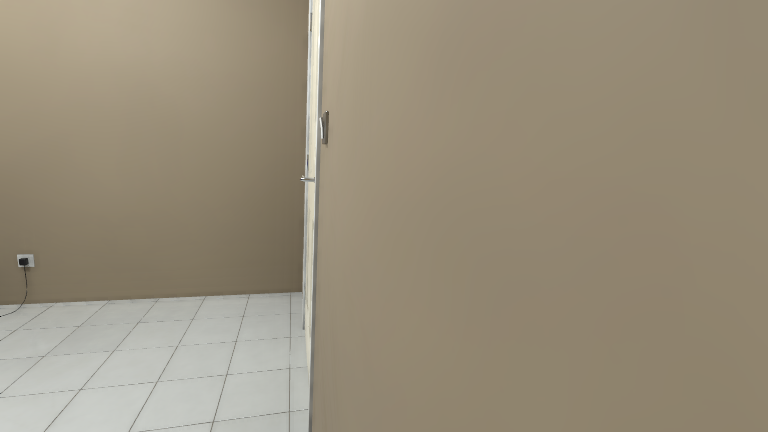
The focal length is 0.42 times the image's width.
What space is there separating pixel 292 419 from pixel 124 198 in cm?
184.8

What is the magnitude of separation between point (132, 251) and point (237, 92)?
1.308 m

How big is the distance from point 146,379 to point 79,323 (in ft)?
2.751

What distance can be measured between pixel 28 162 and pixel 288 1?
1.912 meters

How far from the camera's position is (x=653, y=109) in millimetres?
89

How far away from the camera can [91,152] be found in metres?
2.158

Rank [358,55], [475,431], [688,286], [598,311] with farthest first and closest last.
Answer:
1. [358,55]
2. [475,431]
3. [598,311]
4. [688,286]

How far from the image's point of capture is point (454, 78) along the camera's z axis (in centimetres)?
20.0

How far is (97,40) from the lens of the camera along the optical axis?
6.739 ft

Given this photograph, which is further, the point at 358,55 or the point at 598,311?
the point at 358,55

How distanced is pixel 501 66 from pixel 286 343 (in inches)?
82.70

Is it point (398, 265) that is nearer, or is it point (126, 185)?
point (398, 265)

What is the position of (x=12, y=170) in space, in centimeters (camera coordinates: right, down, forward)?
(-227.2, -27.8, 207.4)

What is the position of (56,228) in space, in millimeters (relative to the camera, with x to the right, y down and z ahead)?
(-2117, 81, 2191)

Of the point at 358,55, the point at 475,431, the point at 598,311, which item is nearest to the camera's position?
the point at 598,311

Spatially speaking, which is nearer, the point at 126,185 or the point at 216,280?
the point at 126,185

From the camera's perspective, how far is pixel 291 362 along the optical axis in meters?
1.816

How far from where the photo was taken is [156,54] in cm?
214.4

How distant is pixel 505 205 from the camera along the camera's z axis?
151 millimetres

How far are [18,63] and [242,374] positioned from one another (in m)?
2.227

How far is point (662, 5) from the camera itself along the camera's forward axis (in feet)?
0.287

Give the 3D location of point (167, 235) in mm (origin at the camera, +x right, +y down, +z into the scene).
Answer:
(-1511, 136, 2367)

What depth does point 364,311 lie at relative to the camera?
431mm
